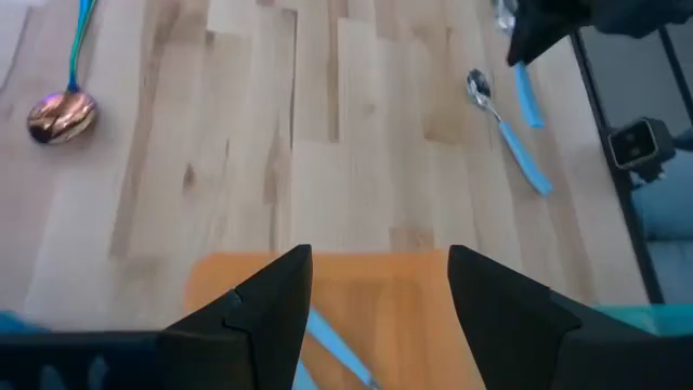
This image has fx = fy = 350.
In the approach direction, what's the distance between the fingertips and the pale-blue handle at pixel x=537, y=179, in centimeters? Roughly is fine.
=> ~25 centimeters
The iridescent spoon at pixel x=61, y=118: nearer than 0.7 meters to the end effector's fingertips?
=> yes
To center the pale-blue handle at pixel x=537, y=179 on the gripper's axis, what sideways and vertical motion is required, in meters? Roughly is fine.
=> 0.19 meters to the right, 0.05 meters down
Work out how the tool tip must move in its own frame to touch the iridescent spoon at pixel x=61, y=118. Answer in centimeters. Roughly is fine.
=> 23 centimeters to the left, 2 centimeters up, 17 centimeters forward
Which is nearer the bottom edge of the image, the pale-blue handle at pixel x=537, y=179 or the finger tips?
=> the finger tips
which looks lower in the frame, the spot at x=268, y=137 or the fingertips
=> the fingertips
